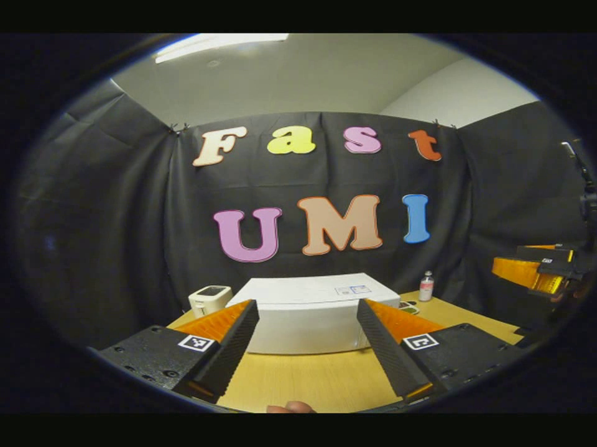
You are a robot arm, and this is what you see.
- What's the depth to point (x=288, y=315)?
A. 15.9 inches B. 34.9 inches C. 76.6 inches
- A
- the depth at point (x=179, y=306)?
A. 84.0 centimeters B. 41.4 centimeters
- A
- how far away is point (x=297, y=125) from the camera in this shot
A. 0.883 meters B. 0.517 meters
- A
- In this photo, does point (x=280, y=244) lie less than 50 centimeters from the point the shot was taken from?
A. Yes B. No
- B
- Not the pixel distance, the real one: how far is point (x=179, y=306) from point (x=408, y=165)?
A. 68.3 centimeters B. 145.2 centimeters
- B
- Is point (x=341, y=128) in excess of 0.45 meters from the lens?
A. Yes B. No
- A
